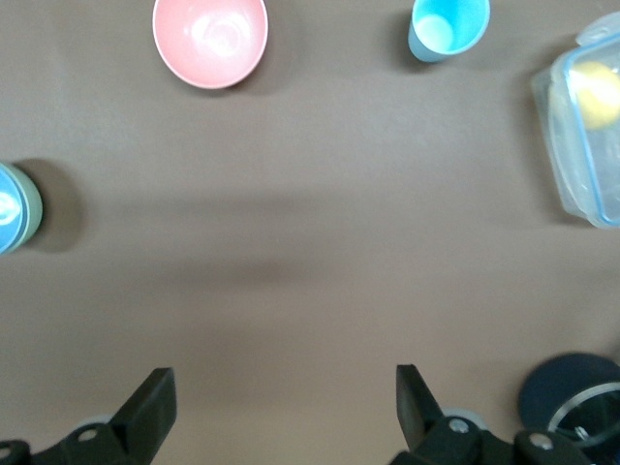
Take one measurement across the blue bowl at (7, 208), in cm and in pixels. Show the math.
Physical span ~ 9.9 cm
Opposite edges: (21, 171), (21, 244)
Apparent span = 244 - 171 = 73 px
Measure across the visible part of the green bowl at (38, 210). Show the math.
Physical span ~ 10.0 cm
Opposite edges: (21, 170), (21, 244)
Apparent span = 244 - 170 = 74 px
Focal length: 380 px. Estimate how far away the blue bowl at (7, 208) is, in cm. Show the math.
Distance from the camera = focal length * physical span / apparent span = 380 * 9.9 / 73 = 51.5 cm
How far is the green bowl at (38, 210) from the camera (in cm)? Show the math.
Distance from the camera = focal length * physical span / apparent span = 380 * 10.0 / 74 = 51.4 cm
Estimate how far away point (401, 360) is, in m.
0.549
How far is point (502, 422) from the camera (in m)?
0.559
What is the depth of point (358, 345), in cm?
54.8
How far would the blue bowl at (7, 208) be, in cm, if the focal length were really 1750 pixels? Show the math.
Distance from the camera = focal length * physical span / apparent span = 1750 * 9.9 / 73 = 237.3 cm
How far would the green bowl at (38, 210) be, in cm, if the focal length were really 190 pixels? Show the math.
Distance from the camera = focal length * physical span / apparent span = 190 * 10.0 / 74 = 25.7 cm
